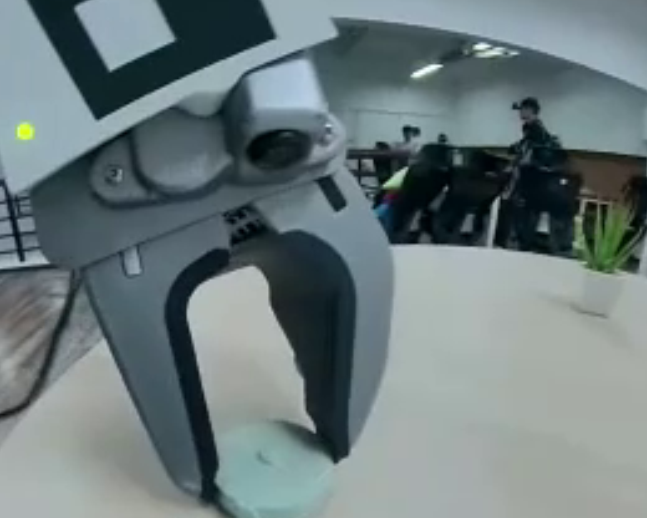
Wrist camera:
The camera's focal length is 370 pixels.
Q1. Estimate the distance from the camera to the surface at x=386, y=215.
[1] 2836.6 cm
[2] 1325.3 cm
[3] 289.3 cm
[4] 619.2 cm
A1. 3

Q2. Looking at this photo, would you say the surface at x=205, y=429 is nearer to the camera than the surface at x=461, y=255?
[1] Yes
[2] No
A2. 1

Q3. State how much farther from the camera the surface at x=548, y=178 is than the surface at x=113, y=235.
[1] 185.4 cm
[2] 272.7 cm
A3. 2

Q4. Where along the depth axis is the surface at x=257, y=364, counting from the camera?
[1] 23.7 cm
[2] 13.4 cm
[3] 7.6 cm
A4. 1

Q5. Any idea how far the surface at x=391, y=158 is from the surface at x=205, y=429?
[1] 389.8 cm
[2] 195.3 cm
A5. 1

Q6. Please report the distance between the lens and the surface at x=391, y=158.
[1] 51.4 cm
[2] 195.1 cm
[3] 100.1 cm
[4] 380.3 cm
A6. 4

